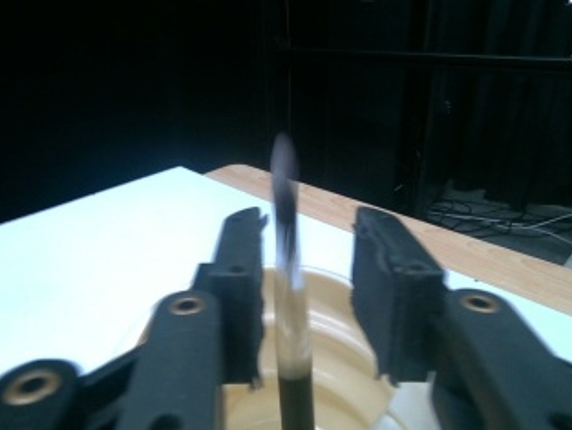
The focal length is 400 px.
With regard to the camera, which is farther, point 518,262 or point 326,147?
point 326,147

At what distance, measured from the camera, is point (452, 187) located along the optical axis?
202.9cm

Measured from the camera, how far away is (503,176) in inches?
72.87

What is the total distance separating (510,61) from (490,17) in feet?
3.187

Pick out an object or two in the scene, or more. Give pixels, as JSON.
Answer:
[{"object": "cream ribbed ceramic pot", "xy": [335, 381]}, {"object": "thin dark-tipped brush", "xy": [286, 271]}]

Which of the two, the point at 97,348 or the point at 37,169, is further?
the point at 37,169

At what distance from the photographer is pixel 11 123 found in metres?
0.634

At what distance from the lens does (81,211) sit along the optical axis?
43.2 cm

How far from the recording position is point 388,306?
0.078 meters

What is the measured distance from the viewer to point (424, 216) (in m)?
1.758

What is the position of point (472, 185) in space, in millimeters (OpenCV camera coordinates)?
(915, -143, 1978)

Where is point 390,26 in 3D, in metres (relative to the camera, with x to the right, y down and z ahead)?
(0.350, -0.634, 1.345)

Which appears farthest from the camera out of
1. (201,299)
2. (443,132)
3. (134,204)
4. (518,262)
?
(443,132)

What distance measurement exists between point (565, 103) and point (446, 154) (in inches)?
18.83

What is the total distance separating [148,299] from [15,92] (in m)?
0.539

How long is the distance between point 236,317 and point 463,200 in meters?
2.066

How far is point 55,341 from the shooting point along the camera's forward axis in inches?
10.24

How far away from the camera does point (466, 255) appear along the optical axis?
14.73 inches
